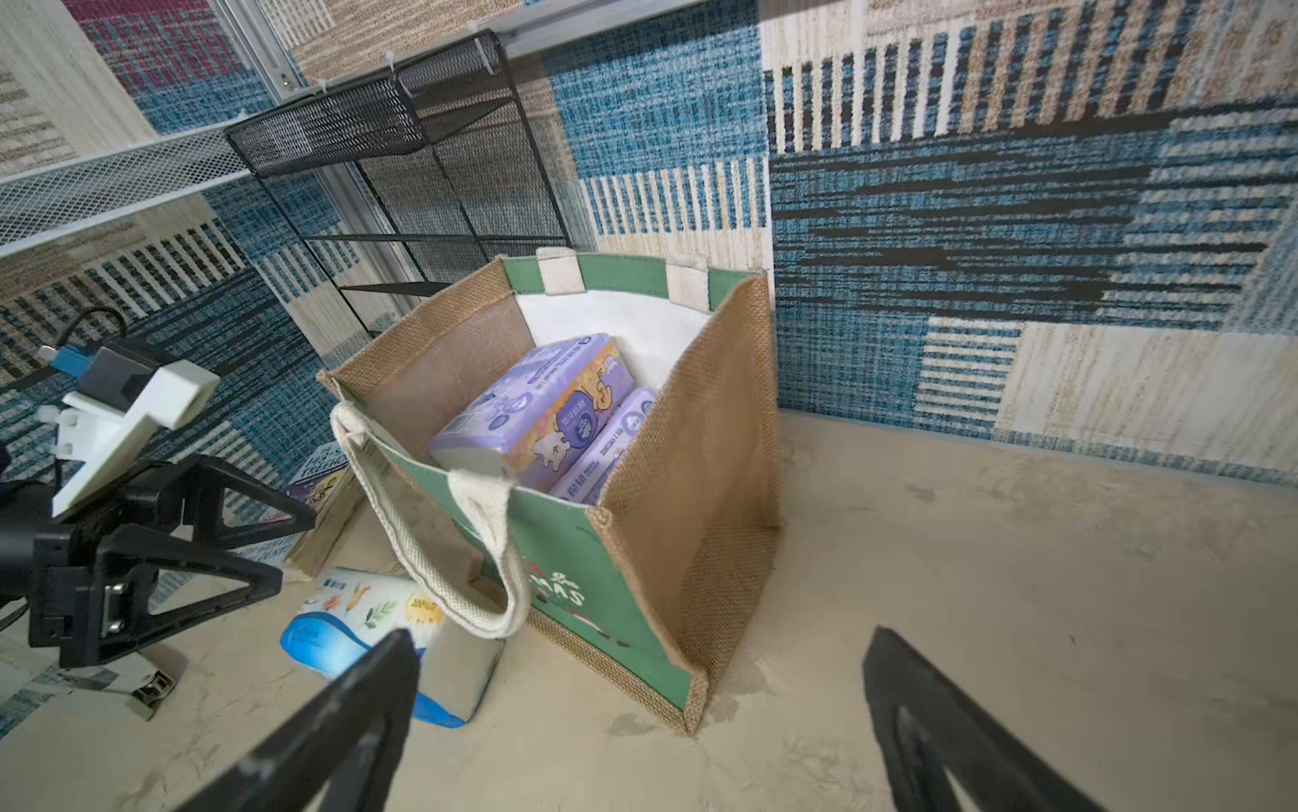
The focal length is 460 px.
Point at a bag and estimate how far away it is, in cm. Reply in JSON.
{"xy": [637, 576], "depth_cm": 20.6}
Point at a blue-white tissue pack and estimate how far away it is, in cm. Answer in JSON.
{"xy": [362, 604], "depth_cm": 34.5}
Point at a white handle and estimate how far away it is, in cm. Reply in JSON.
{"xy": [480, 492], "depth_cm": 19.7}
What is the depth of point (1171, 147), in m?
0.289
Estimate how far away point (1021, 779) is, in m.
0.061
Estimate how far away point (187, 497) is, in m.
0.319
